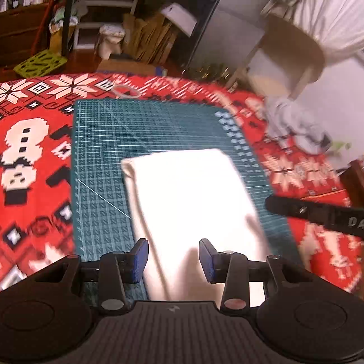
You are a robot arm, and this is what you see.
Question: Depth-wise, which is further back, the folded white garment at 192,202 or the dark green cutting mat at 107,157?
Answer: dark green cutting mat

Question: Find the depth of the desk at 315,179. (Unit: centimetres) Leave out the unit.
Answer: 41

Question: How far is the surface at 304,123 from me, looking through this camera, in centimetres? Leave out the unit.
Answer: 46

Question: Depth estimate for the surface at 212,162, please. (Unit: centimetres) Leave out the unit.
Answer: 25

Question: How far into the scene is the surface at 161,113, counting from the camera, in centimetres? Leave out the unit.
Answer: 34

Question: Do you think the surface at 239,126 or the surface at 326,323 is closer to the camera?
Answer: surface at 326,323

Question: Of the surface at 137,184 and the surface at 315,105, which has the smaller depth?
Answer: surface at 137,184

